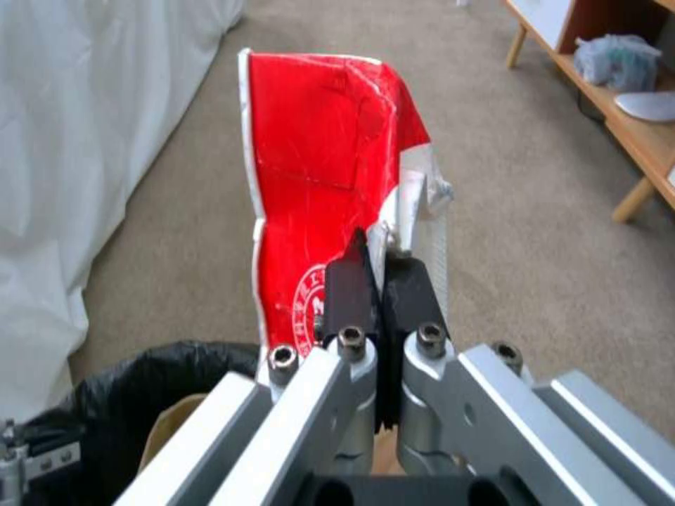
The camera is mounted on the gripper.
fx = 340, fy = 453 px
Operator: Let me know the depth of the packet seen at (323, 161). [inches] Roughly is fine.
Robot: Close to 5 inches.
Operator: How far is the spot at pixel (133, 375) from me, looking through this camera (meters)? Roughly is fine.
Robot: 0.25 meters from the camera.
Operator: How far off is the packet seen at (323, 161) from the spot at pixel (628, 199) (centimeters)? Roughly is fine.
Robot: Approximately 103 centimeters.
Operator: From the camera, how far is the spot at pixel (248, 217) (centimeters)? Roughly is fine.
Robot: Somewhere near 87 centimeters.
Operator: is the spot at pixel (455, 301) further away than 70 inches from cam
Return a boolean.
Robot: false
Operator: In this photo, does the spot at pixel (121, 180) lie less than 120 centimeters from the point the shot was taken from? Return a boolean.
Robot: true
